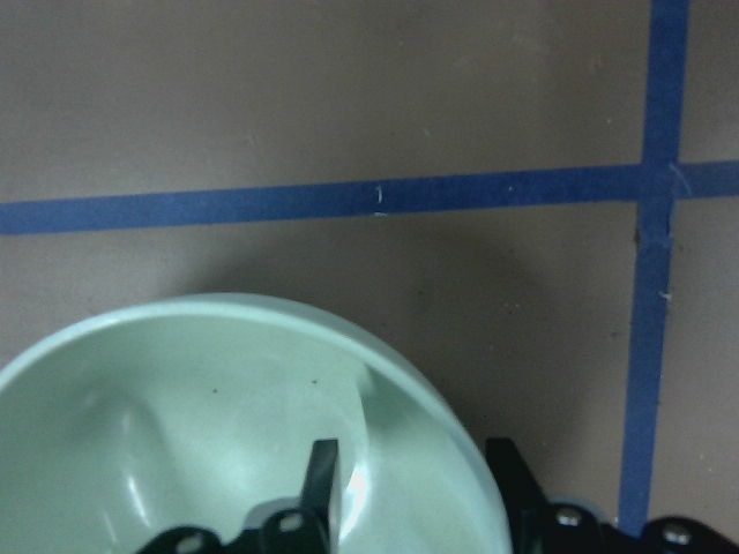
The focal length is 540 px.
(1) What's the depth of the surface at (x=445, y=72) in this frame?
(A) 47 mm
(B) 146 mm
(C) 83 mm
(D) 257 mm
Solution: (B) 146 mm
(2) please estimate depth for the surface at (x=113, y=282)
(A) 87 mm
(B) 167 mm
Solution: (B) 167 mm
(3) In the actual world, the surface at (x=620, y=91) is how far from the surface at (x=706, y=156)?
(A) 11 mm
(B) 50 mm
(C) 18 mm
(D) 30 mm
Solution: (D) 30 mm
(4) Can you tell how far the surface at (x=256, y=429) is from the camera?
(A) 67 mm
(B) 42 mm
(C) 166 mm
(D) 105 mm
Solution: (C) 166 mm
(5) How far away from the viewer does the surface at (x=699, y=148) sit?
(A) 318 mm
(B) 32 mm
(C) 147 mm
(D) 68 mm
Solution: (C) 147 mm
